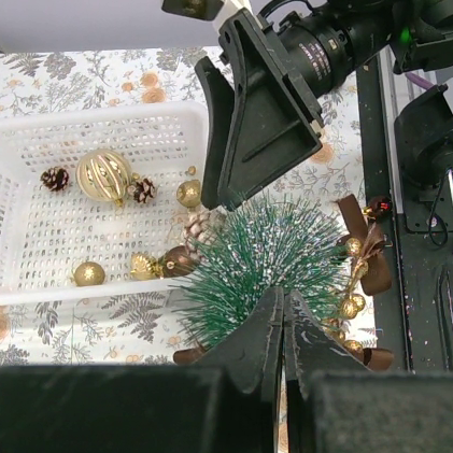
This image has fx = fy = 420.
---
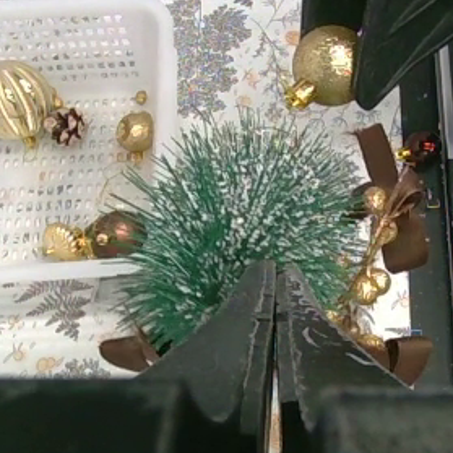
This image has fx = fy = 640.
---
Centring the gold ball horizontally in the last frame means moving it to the left.
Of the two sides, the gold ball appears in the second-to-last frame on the left.
